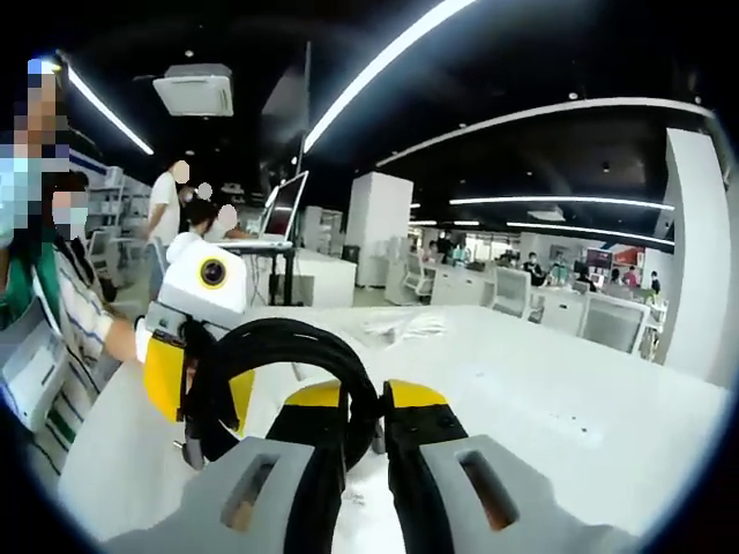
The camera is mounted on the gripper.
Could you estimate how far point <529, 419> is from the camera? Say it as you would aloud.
twenty-four centimetres
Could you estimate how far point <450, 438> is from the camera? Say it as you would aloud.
six centimetres
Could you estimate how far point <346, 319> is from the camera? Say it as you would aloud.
sixty-four centimetres
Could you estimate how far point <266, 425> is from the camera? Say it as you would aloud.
twenty-two centimetres
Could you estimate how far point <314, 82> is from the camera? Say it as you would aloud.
two hundred ten centimetres
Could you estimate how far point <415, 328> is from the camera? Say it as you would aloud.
fifty-four centimetres
